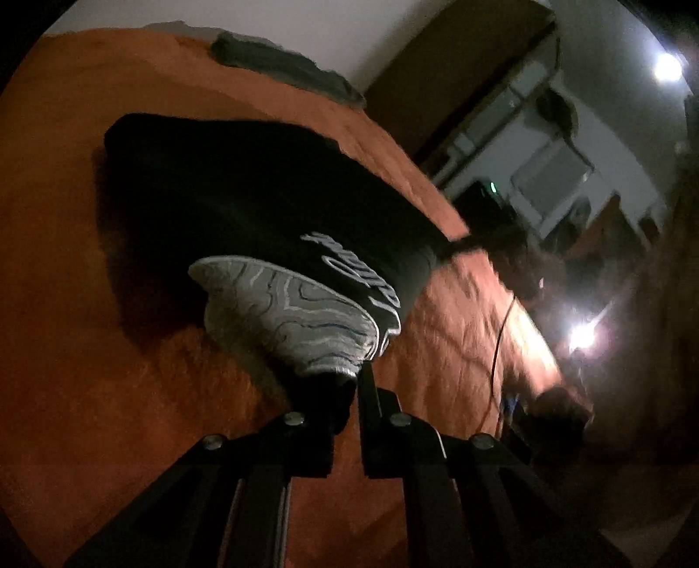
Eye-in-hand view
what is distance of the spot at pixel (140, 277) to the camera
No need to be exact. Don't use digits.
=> One hundred thirty-four millimetres
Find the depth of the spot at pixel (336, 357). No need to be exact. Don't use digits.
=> One hundred twelve millimetres
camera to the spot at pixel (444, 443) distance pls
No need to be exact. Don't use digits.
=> Sixty-nine millimetres
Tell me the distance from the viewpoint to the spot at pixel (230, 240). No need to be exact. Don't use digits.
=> One hundred twenty millimetres
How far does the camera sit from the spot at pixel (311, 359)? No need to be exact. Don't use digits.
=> One hundred ten millimetres
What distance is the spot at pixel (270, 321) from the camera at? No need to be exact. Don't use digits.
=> One hundred eleven millimetres
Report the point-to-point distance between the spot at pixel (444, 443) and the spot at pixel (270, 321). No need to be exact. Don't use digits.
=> Eighty-two millimetres
